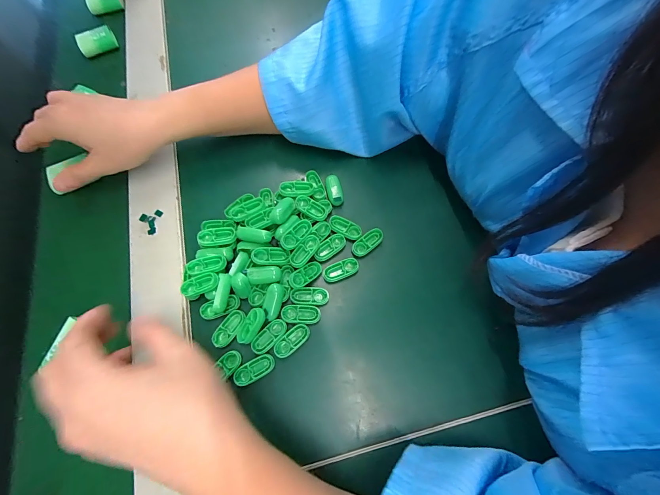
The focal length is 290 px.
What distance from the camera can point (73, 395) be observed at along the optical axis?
0.147 m

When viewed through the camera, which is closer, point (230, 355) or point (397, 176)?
point (230, 355)

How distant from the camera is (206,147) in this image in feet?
1.009

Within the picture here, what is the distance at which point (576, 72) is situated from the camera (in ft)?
0.514

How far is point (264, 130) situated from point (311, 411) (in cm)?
30.1

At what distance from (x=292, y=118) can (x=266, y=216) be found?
0.099 metres

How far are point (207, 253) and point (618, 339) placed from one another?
0.294m

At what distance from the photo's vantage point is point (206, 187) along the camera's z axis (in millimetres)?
328

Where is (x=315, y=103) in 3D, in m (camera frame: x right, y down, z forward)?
(-0.013, -0.135, 0.272)

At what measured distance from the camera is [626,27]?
14.1 centimetres

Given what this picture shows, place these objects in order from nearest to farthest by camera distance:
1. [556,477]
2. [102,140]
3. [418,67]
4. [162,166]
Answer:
[556,477]
[418,67]
[102,140]
[162,166]

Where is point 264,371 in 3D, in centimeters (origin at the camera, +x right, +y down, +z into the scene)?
(-5.4, 10.2, 24.0)

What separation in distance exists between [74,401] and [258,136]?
10.66 inches

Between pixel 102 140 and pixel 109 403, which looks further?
pixel 102 140

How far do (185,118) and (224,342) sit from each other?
0.209 metres

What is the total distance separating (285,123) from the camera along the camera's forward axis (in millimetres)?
286

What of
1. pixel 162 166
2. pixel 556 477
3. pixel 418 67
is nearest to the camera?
pixel 556 477

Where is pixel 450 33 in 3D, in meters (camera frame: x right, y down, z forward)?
(0.089, -0.158, 0.214)

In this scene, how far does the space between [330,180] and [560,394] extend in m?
0.248

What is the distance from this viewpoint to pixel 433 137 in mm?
287

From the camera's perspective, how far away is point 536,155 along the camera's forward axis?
20.0cm

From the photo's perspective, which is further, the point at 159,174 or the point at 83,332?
the point at 159,174

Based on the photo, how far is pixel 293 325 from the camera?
0.257 metres
